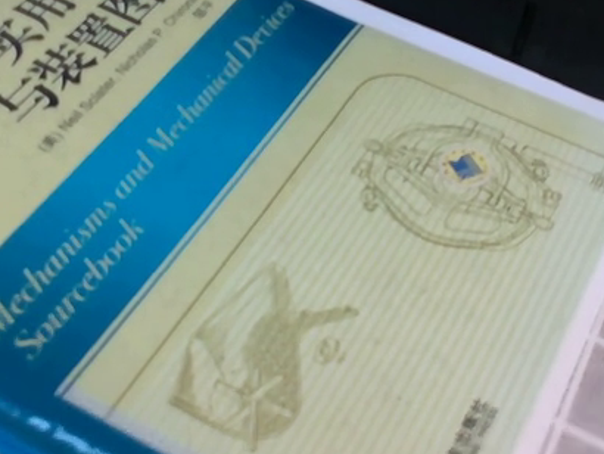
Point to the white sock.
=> No white sock in view, so I can't say.
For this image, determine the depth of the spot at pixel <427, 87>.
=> I'd say 31.5 cm.
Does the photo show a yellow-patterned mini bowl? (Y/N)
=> N
